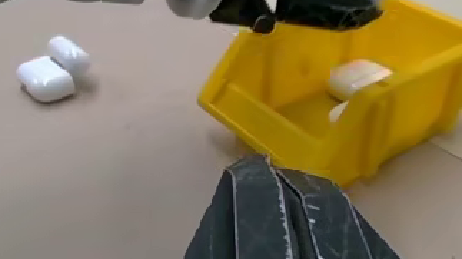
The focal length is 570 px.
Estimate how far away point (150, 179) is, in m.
0.375
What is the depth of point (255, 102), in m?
0.372
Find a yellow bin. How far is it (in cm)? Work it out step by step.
Pixel: (282, 90)
Endpoints: (237, 40), (452, 125)
Size in the image = sqrt((452 - 237)^2 + (125 - 40)^2) = 231 px
Physical size ≈ 16.6 cm
Distance = focal length * physical size / size in the image = 570 * 16.6 / 231 = 41.0 cm
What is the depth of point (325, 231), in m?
0.072
